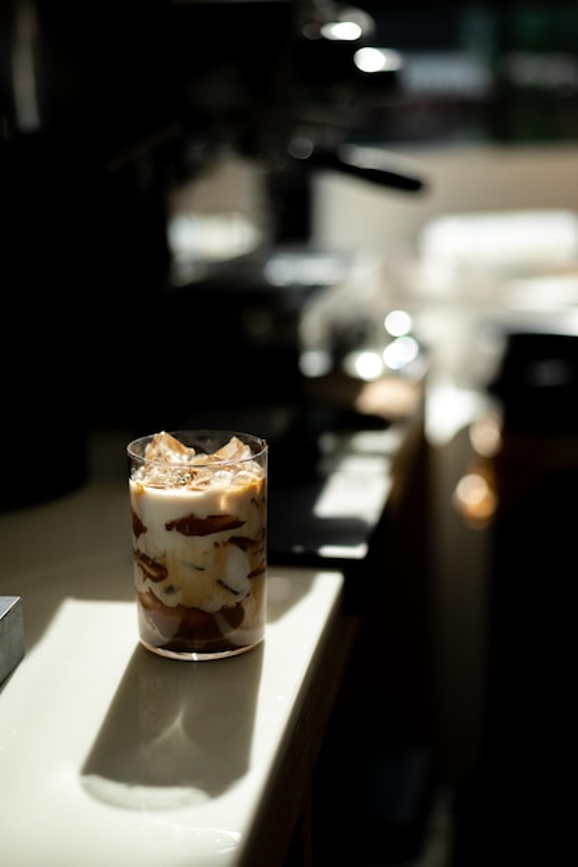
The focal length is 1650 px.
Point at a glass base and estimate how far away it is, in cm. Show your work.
Location: (198, 653)
Endpoints: (143, 646), (261, 643)
Apparent size = sqrt((261 - 143)^2 + (646 - 643)^2) = 118 px
Actual size ≈ 6.2 cm
Distance from the camera = focal length * actual size / apparent size = 1650 * 6.2 / 118 = 86.7 cm
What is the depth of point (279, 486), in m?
1.159
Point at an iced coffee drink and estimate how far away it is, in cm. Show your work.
Location: (200, 542)
Endpoints: (197, 431), (203, 658)
Apparent size = sqrt((203 - 197)^2 + (658 - 431)^2) = 227 px
Actual size ≈ 12.1 cm
Distance from the camera = focal length * actual size / apparent size = 1650 * 12.1 / 227 = 88.0 cm
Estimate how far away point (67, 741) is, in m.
0.801
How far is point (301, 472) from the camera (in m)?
1.182
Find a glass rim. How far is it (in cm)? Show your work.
Location: (200, 436)
Endpoints: (126, 446), (268, 443)
Apparent size = sqrt((268 - 126)^2 + (446 - 443)^2) = 142 px
Actual size ≈ 8.0 cm
Distance from the camera = focal length * actual size / apparent size = 1650 * 8.0 / 142 = 93.0 cm
